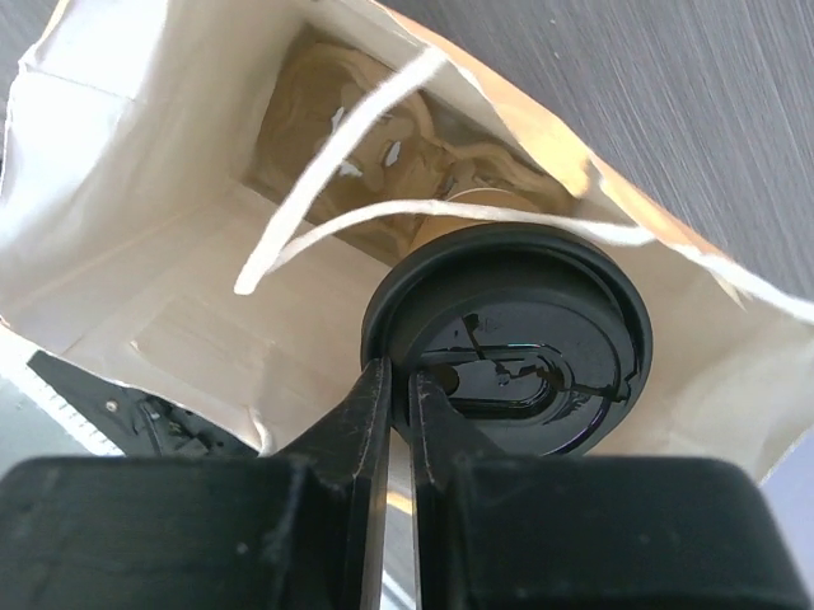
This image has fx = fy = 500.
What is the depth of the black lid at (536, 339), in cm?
15.2
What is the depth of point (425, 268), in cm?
14.4
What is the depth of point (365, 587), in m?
0.08
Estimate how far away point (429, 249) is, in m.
0.14
